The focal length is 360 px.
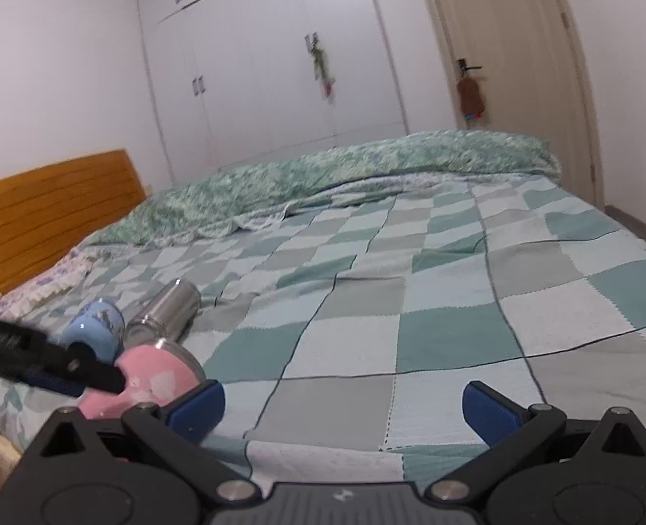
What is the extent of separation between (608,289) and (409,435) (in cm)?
23.9

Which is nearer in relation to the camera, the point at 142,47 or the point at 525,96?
the point at 525,96

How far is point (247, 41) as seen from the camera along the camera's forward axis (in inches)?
83.80

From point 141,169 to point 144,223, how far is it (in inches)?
47.12

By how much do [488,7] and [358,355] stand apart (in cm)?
235.0

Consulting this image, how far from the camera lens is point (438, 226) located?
641 mm

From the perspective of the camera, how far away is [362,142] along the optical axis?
219.2 cm

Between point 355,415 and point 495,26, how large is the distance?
7.762ft

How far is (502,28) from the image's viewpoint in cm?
169.0

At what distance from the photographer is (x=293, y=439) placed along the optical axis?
0.23 metres

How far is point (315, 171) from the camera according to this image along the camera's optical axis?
44.86 inches

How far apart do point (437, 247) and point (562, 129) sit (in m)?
1.98

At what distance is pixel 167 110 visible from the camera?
2.46 m

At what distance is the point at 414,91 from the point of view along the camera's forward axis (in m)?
2.00

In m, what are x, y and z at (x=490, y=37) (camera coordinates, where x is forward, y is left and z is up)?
(1.737, -0.976, 1.402)

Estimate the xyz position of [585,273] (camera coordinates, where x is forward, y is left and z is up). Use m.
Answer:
(0.309, -0.272, -0.005)

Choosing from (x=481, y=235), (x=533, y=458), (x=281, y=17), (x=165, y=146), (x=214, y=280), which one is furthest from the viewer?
(x=165, y=146)

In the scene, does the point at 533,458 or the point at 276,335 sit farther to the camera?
the point at 276,335

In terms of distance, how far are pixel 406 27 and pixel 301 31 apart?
66.1 centimetres

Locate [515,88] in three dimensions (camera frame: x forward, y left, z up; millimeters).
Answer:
(1810, -1135, 1085)

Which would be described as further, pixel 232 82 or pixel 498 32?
pixel 232 82

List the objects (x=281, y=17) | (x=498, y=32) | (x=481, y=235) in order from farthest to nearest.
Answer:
(x=281, y=17), (x=498, y=32), (x=481, y=235)

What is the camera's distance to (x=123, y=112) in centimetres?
217.0
